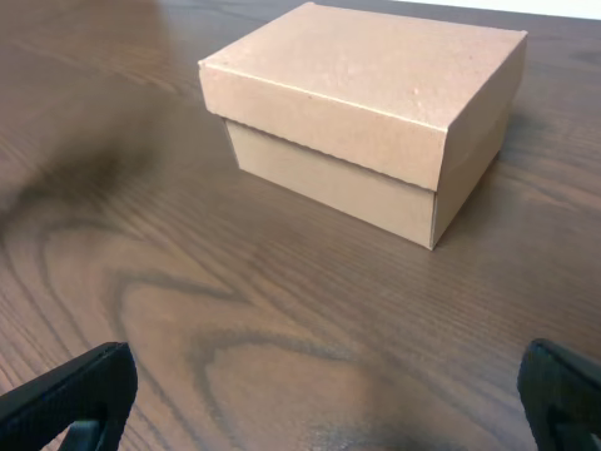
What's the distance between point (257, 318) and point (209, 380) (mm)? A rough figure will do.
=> 46
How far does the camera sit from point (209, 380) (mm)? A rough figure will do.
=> 242
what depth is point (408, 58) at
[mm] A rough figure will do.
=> 262
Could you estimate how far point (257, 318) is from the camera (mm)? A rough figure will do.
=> 266
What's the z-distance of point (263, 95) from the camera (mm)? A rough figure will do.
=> 275
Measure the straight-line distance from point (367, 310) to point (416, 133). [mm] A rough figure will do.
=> 112
